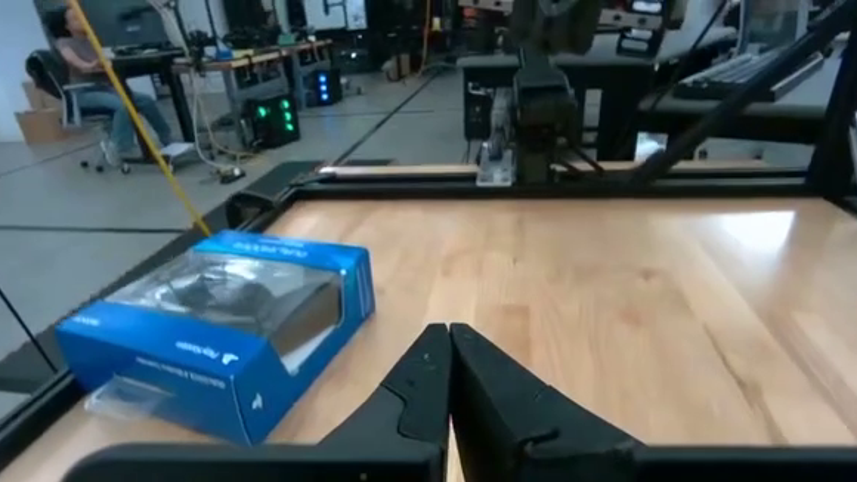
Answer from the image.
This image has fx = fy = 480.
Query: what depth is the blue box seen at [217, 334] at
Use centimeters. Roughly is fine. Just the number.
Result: 32
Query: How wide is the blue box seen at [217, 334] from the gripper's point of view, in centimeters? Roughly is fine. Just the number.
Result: 21
